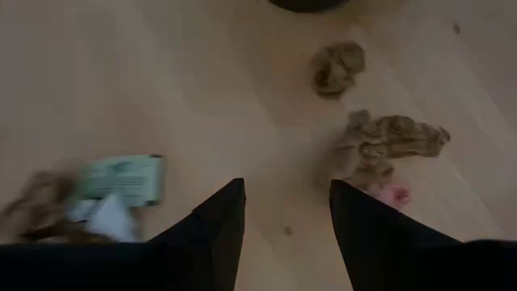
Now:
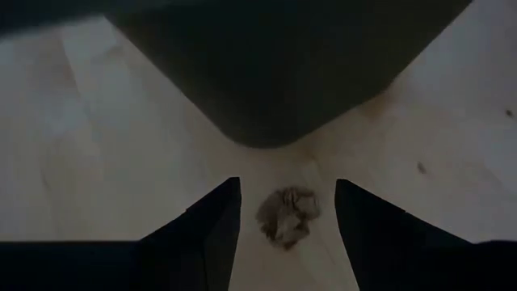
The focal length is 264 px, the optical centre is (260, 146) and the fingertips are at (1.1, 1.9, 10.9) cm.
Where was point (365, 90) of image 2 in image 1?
out of view
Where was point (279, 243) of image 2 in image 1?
[322, 95]
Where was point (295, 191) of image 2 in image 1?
[342, 48]
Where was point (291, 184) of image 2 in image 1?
[338, 42]
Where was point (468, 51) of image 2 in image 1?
out of view
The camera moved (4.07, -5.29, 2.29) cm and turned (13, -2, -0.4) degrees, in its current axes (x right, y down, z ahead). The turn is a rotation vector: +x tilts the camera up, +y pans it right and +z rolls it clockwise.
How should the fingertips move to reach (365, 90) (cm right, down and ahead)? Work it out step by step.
In image 1: out of view, so can't triangulate
Depth ~ 14.9 cm
Right of the camera = (x - centre x) * depth / focal length = (365 - 260) * 14.9 / 264 = 5.9 cm
Down from the camera = (y - centre y) * depth / focal length = (90 - 146) * 14.9 / 264 = -3.2 cm
Offset = (right, down, depth) - fingertips = (5.9, -3.2, 14.9) - (1.1, 1.9, 10.9) = (4.8, -5.1, 4.0) cm
Would closing now pinch that exact spot? no
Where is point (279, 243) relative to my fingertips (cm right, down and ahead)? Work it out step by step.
In image 1: (322, 95)
Lens distortion: small
Corrected for the turn = (322, 95) rotated by (-13, 2, 0.4) degrees = (331, 156)
Parallax in y = 156 - 243 = -87 px
Pixels from centre = 156 - 146 = 10 px
Depth = (focal length * move down - pixels from centre * move ahead) / parallax = (264 * (-5.29) - 10 * 2.29) / (-87) = (-1396.56 - 22.9) / (-87) = -1419.46 / (-87) = 16.3 cm
Right of the camera = (x - centre x) * depth / focal length = (279 - 260) * 16.3 / 264 = 1.2 cm
Down from the camera = (y - centre y) * depth / focal length = (243 - 146) * 16.3 / 264 = 6.0 cm
Offset = (right, down, depth) - fingertips = (1.2, 6.0, 16.3) - (1.1, 1.9, 10.9) = (0.1, 4.1, 5.4) cm
Would closing now pinch that exact spot? no
